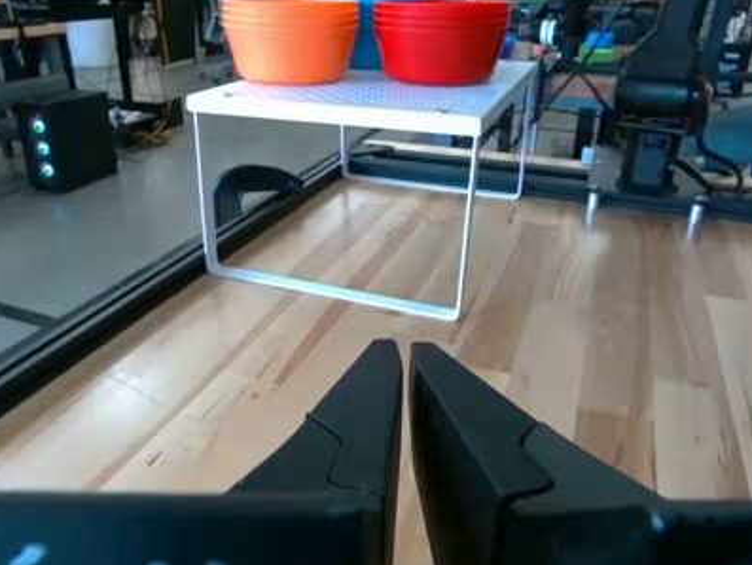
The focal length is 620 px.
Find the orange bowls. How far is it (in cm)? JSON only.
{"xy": [292, 35], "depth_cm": 48.5}
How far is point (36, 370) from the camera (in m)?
0.388
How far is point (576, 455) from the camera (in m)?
0.067
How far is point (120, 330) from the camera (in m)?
0.445
